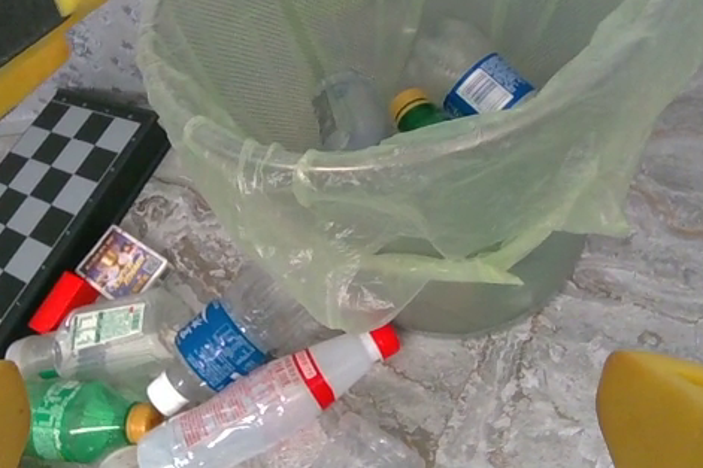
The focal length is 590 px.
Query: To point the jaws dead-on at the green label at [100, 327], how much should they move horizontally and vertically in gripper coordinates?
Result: 171 millimetres to the left, 256 millimetres down.
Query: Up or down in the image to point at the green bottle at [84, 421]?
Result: Down.
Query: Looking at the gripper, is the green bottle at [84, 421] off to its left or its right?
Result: Left.
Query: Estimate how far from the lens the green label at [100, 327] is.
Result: 483 millimetres.
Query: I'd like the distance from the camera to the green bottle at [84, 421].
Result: 448 millimetres.
